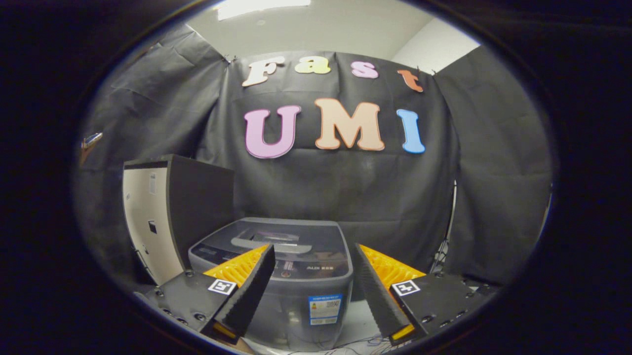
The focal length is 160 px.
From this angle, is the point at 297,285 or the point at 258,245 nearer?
the point at 297,285

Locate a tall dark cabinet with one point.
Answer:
[177, 212]

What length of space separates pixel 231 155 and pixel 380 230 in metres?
0.861

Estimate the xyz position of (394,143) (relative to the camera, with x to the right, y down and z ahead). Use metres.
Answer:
(0.364, -0.230, 0.715)

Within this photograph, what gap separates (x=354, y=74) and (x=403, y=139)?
0.530 meters

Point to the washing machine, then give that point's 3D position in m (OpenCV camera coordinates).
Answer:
(276, 276), at (-0.081, 0.198, 0.246)

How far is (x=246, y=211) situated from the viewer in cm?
75.1

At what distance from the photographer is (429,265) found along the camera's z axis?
0.742m

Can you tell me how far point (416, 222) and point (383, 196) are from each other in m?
0.260

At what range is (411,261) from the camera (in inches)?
28.35

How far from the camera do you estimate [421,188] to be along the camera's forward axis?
2.324ft

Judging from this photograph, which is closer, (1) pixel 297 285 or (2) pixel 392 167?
(1) pixel 297 285

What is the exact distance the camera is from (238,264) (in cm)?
9.6

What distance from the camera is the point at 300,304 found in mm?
237

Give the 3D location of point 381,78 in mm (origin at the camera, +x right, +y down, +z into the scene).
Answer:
(372, -739, 725)

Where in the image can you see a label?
[324,309]

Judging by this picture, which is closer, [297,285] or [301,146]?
[297,285]

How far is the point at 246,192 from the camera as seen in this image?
2.450 feet

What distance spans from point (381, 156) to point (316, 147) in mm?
304

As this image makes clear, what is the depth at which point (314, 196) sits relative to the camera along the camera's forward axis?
28.19 inches
